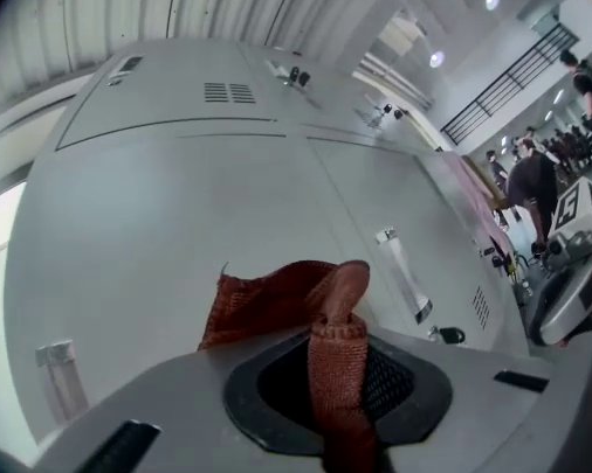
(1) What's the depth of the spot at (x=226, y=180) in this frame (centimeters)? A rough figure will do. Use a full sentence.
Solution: From the lens, the spot at (x=226, y=180) is about 14 centimeters away.
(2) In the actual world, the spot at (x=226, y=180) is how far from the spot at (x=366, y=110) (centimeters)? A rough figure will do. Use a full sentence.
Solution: A string stretched from the spot at (x=226, y=180) to the spot at (x=366, y=110) would measure 41 centimeters.
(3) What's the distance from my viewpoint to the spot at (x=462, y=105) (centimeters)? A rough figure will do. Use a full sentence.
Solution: From the lens, the spot at (x=462, y=105) is about 305 centimeters away.
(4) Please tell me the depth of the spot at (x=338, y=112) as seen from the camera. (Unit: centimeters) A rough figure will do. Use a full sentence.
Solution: In camera coordinates, the spot at (x=338, y=112) has a depth of 28 centimeters.
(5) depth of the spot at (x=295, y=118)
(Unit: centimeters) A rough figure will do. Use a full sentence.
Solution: The distance between the camera and the spot at (x=295, y=118) comes out to 22 centimeters.
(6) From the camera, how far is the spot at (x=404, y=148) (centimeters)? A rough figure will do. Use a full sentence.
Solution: The spot at (x=404, y=148) sits 33 centimeters from the camera.
